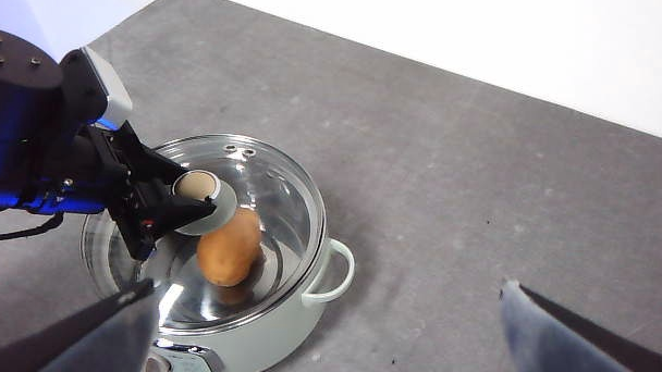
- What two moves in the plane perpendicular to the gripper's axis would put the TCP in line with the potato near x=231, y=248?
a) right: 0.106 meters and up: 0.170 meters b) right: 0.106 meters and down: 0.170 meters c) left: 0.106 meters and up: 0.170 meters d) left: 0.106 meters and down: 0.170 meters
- d) left: 0.106 meters and down: 0.170 meters
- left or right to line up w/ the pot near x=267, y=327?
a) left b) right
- a) left
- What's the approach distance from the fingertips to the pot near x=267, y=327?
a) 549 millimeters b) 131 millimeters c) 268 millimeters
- c) 268 millimeters
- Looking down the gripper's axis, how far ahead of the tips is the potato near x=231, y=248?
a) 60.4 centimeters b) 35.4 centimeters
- b) 35.4 centimeters
